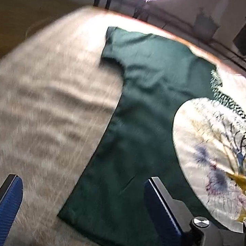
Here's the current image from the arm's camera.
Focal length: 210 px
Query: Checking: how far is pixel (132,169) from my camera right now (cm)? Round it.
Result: Somewhere near 24 cm.
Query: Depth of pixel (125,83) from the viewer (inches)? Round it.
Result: Roughly 13 in.
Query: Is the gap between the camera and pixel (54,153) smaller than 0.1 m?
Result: No
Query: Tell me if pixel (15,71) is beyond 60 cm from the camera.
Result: No
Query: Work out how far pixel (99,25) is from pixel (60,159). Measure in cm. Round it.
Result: About 39 cm apart.
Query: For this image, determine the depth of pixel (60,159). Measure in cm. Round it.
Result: Its depth is about 21 cm.
